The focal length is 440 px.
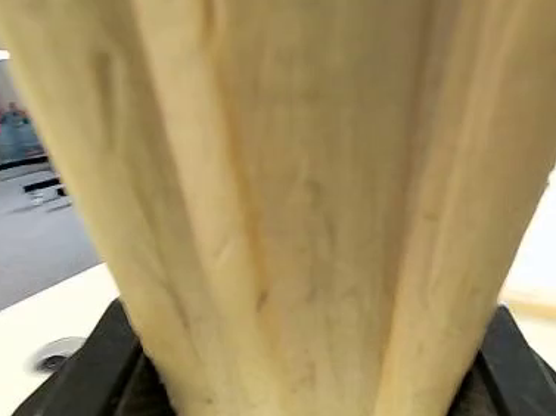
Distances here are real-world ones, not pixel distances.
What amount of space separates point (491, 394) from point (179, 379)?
4.4 cm

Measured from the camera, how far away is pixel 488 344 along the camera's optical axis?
2.47 inches

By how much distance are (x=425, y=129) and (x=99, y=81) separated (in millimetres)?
34

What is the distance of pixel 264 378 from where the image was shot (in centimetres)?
6.1

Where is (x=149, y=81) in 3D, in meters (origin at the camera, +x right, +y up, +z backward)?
(-0.013, 0.013, -0.049)

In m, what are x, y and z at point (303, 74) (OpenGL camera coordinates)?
(0.003, 0.014, -0.047)

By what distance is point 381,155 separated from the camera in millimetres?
48

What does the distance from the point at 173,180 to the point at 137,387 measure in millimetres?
31

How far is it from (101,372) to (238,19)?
0.05m

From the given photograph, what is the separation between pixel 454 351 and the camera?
5.7cm

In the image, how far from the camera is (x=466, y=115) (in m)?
0.05

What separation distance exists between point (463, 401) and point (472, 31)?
5.1 centimetres

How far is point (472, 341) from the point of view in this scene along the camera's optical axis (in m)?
0.06

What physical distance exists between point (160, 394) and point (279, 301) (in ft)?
0.09

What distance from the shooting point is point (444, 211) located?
5.0 centimetres

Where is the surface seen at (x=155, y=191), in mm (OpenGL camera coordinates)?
(-14, 2, -52)

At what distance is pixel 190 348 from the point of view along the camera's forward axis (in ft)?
0.20

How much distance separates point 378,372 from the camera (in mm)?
60
